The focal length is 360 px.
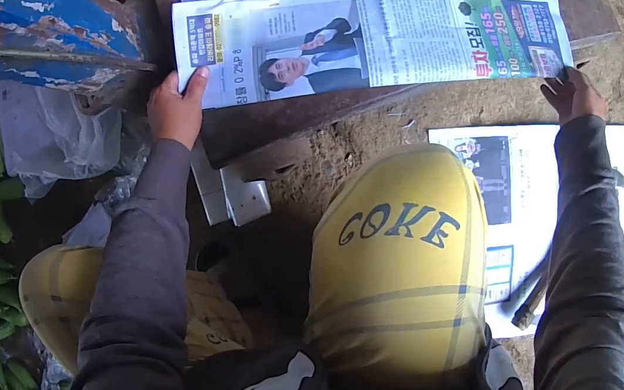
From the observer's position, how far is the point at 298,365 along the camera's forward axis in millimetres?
309

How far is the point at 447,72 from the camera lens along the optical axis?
41.0 centimetres

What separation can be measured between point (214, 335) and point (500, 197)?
559 millimetres

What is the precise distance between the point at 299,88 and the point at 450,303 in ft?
0.991

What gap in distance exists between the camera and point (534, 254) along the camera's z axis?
630 mm

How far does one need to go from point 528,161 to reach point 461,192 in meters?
0.492

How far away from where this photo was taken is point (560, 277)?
31.9 cm

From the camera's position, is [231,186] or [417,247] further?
[231,186]

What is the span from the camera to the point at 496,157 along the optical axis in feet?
2.039

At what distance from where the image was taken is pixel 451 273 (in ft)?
0.770

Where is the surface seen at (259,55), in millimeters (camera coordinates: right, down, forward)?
(-67, -177, 432)

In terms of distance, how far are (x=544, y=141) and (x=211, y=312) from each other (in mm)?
675

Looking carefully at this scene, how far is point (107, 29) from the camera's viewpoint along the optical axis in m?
0.378

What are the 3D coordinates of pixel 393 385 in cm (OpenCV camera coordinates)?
(7.0, 16.1, 27.1)

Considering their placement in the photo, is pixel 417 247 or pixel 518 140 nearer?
pixel 417 247

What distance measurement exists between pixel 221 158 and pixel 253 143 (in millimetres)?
49

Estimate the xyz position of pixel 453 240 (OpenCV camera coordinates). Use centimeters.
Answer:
(9.6, 3.0, 23.1)

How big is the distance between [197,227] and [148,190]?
0.350 meters

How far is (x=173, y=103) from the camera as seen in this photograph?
1.290 ft

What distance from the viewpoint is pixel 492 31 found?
409 millimetres
